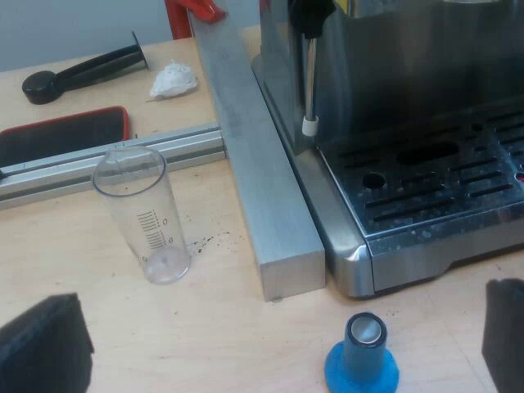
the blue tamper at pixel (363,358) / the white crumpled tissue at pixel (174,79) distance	42.5 centimetres.
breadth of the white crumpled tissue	5.1 centimetres.
